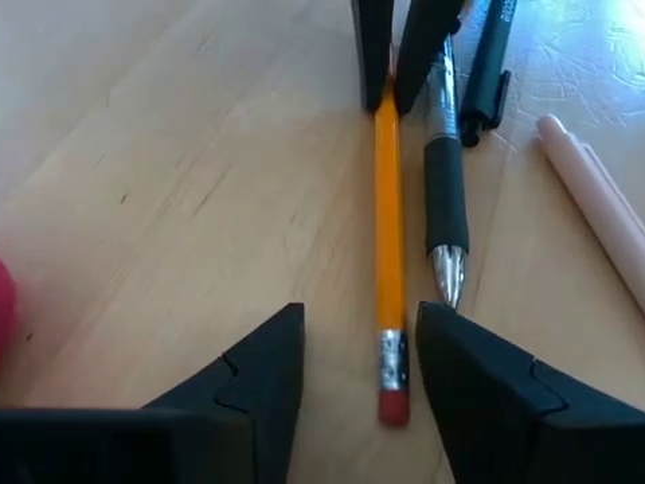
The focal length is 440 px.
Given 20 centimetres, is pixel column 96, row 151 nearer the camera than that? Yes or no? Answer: Yes.
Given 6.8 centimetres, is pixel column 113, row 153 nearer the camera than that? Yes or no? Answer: No.
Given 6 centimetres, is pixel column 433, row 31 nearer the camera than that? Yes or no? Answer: No.
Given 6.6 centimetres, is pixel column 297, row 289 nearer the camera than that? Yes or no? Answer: No.
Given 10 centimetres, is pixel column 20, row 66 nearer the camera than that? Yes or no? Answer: No.
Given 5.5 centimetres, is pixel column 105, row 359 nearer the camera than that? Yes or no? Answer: No.
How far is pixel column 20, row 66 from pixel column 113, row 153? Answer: 6.7 centimetres.
